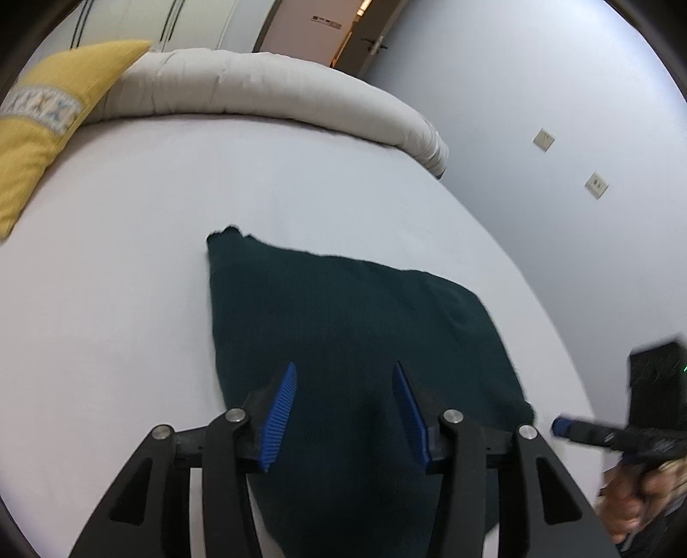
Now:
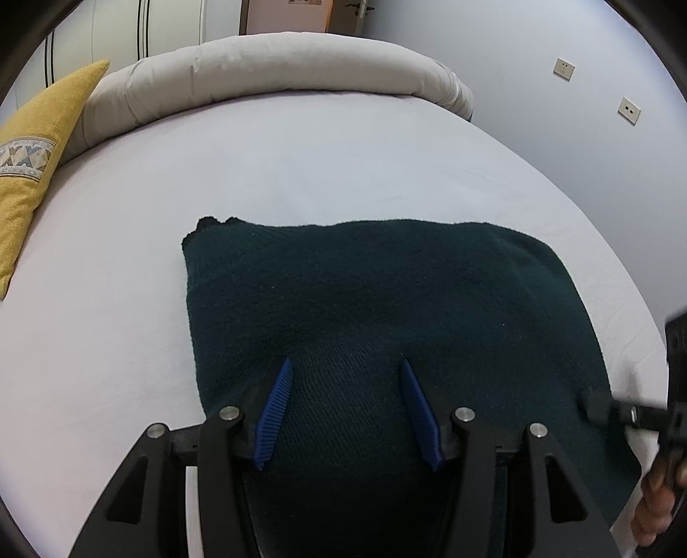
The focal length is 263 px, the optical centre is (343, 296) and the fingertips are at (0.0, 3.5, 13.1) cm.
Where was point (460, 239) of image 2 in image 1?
[406, 283]
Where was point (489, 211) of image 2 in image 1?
[430, 262]
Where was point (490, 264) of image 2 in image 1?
[429, 305]
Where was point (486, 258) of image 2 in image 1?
[426, 300]
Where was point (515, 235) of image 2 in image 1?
[447, 284]
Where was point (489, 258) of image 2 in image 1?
[428, 301]
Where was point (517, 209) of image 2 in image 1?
[451, 261]
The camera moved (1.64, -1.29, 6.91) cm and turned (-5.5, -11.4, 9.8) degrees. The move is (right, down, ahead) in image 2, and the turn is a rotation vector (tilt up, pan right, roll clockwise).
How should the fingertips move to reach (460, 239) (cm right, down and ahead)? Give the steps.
In image 1: (406, 283)
Lens distortion: too large to triangulate
Depth ~ 15.7 cm
Right of the camera ~ 7.7 cm
Down from the camera ~ -3.7 cm
Offset = (right, down, depth) - fingertips = (7.7, -3.7, 15.7) - (0.0, 3.5, 13.1) = (7.7, -7.2, 2.6) cm
Between the fingers? no
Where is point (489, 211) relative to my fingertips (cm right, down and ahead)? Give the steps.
In image 1: (430, 262)
Lens distortion: too large to triangulate
Depth ~ 22.4 cm
Right of the camera ~ 14.6 cm
Down from the camera ~ -8.5 cm
Offset = (right, down, depth) - fingertips = (14.6, -8.5, 22.4) - (0.0, 3.5, 13.1) = (14.6, -12.0, 9.3) cm
Between the fingers? no
